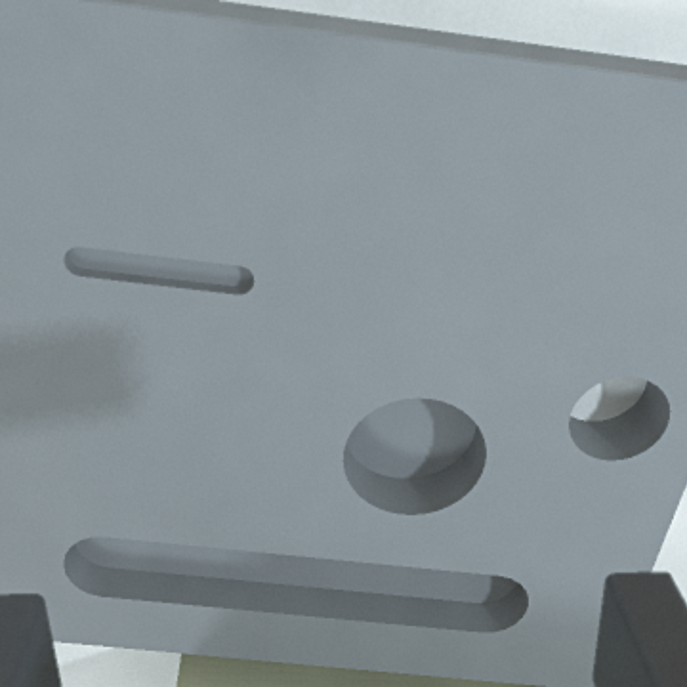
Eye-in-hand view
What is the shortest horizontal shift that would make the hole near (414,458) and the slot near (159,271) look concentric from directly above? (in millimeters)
68
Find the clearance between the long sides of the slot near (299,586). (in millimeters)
19
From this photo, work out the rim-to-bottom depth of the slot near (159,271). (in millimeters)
4
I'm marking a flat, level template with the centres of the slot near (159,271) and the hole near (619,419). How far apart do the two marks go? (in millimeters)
101
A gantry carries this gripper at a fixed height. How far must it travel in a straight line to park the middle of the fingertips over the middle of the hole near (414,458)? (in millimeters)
44
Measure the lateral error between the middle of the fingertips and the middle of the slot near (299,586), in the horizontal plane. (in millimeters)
76
